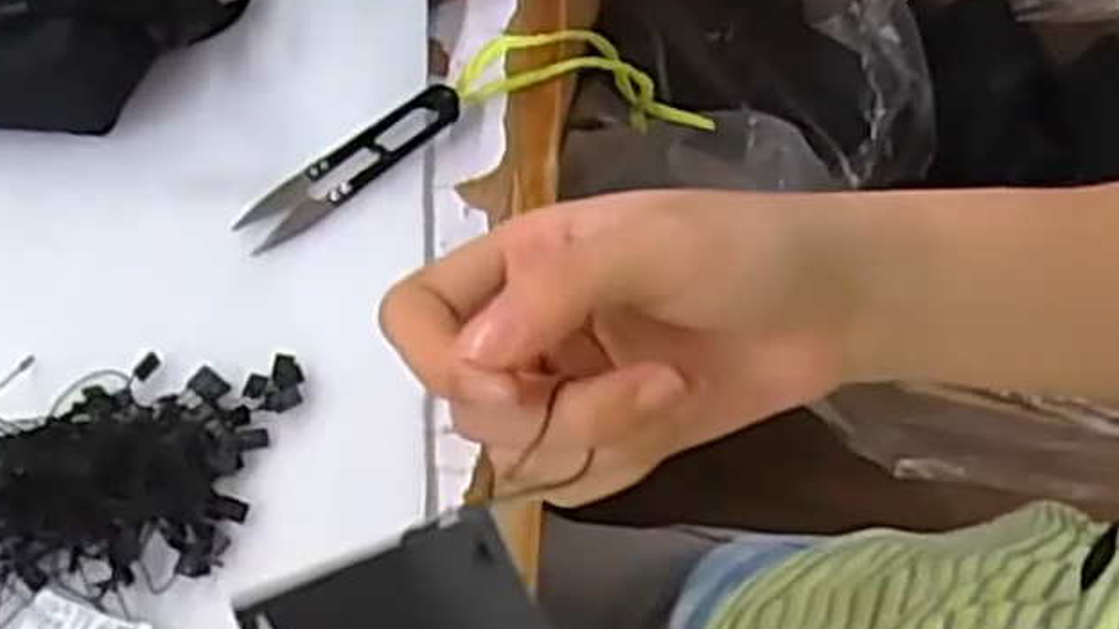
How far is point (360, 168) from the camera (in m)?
0.47
